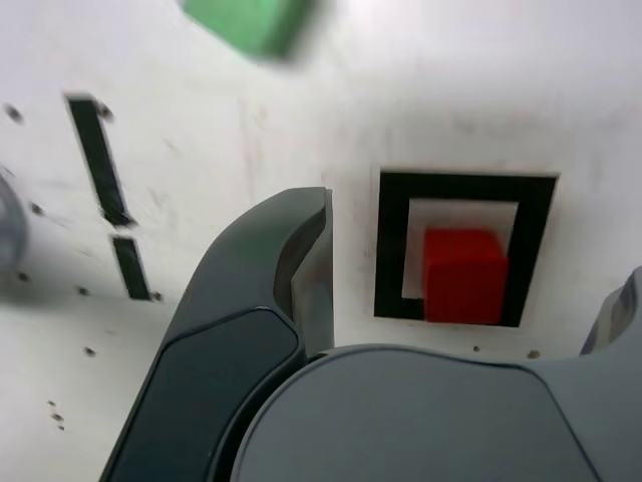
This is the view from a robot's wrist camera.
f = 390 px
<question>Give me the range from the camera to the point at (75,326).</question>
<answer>Estimated at 32.7 centimetres.</answer>
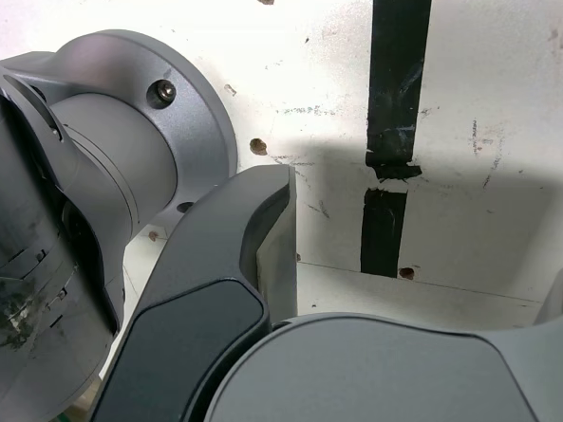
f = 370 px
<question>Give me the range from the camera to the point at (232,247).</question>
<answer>Estimated at 8.2 centimetres.</answer>
